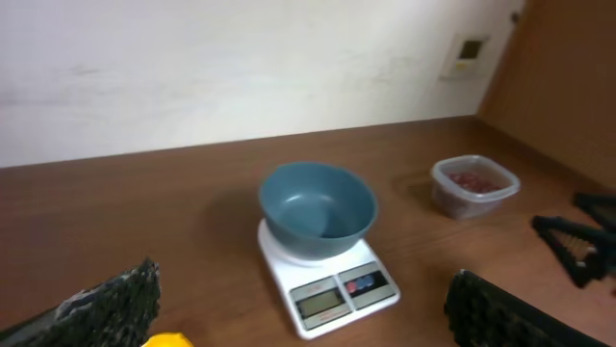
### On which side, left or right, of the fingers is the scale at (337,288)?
Right, I think.

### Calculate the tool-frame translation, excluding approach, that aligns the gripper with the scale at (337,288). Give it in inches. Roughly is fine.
Go 2 inches right and 10 inches down.

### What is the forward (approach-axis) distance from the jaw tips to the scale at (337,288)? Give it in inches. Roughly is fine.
The scale at (337,288) is 9 inches ahead.

